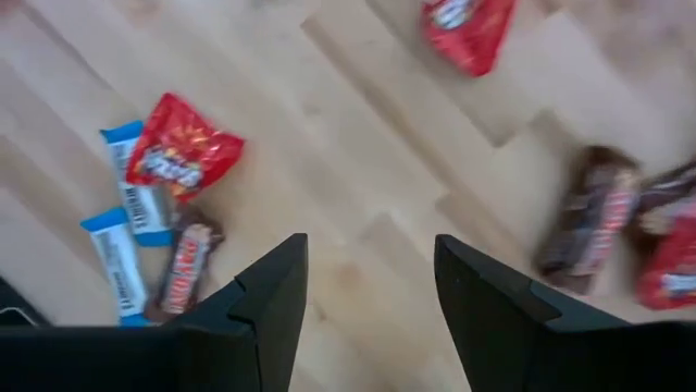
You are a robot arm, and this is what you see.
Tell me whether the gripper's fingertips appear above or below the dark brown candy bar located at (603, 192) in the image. below
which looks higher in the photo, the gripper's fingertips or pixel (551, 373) the gripper's fingertips
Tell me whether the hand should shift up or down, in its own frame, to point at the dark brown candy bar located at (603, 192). down
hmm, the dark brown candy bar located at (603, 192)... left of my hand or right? right
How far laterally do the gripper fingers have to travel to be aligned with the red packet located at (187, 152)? left: 11.9 cm
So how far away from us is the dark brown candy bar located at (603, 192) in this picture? about 22.1 cm
